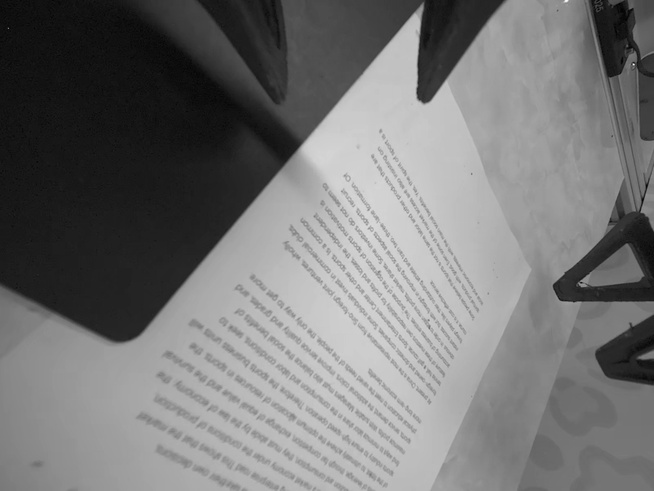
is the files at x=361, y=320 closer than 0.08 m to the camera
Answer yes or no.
No.
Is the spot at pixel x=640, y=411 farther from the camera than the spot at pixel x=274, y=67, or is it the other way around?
spot at pixel x=640, y=411
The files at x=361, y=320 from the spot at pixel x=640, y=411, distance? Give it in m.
0.372
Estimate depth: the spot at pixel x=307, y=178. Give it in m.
0.126
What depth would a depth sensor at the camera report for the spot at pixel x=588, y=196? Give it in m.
0.282
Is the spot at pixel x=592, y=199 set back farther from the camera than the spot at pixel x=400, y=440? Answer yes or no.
Yes.
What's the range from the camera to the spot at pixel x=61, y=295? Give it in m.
0.091
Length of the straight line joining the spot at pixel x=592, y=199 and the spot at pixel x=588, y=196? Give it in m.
0.015
